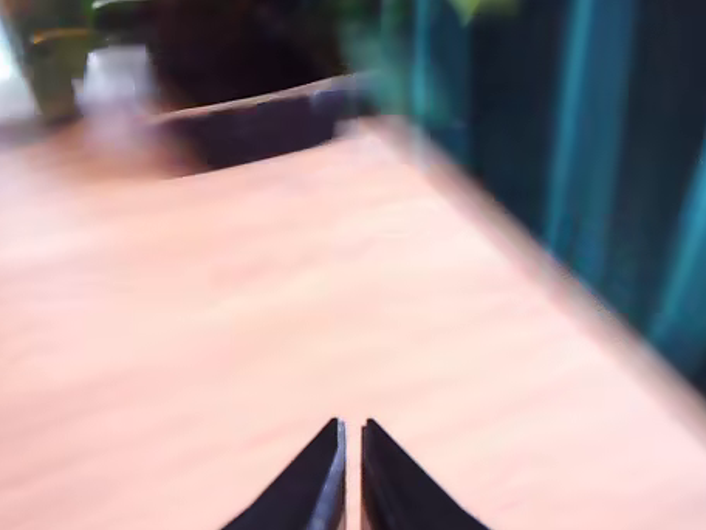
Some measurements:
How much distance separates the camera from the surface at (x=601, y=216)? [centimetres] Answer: Close to 66.8 centimetres.
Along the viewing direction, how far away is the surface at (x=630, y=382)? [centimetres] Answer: 28.2 centimetres, roughly.
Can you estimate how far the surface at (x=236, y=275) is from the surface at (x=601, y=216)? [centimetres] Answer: That's roughly 43.7 centimetres.
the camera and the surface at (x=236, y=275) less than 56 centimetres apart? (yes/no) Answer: Yes.
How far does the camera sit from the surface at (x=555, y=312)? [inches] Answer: Approximately 12.5 inches.
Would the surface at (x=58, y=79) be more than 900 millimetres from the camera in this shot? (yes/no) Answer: No.
